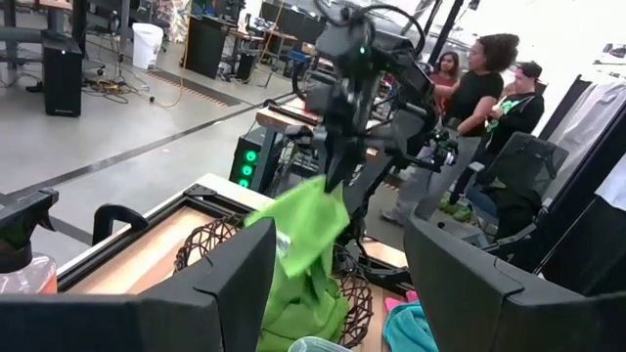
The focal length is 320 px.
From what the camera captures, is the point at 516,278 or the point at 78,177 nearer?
the point at 516,278

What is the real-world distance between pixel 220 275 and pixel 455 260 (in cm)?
5.4

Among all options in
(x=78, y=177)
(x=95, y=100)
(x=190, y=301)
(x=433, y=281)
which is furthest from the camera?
(x=95, y=100)

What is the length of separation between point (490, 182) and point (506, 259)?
258.3 cm

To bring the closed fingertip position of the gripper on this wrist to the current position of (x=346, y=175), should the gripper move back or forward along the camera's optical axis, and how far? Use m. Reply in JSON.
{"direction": "forward", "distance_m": 0.345}

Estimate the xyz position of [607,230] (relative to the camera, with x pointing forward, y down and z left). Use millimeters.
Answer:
(2287, 377, -2138)

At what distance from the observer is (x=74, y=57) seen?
2.736 meters

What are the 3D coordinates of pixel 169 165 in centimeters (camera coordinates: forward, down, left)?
(274.3, -11.2, 126.3)

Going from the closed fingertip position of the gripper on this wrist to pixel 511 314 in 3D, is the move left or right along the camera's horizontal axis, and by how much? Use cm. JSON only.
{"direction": "right", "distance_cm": 2.6}

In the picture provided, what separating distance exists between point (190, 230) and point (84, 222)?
162.9cm

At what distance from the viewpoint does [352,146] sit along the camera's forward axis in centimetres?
43.3

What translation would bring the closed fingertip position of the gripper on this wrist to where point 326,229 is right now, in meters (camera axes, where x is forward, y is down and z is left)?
(0.295, 0.045, -0.004)

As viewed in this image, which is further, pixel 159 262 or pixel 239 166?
pixel 239 166

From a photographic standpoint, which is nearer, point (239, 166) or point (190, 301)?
point (190, 301)

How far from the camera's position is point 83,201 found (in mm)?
2023

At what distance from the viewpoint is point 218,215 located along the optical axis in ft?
2.461

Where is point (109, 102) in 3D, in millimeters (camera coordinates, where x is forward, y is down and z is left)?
(3521, -858, 2311)

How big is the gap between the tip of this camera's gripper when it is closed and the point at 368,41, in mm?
378

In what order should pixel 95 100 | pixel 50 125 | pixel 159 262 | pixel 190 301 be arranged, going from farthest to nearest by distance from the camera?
1. pixel 95 100
2. pixel 50 125
3. pixel 159 262
4. pixel 190 301

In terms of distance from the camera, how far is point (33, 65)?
3361 millimetres

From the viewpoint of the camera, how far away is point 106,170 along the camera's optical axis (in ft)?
7.863

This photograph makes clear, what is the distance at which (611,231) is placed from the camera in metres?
2.241

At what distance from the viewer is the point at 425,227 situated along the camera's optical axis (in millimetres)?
95

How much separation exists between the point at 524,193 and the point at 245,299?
317.4 centimetres

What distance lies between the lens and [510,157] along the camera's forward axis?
2.840 meters

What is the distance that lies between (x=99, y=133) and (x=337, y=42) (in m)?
3.160

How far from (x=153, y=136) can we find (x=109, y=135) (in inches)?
14.86
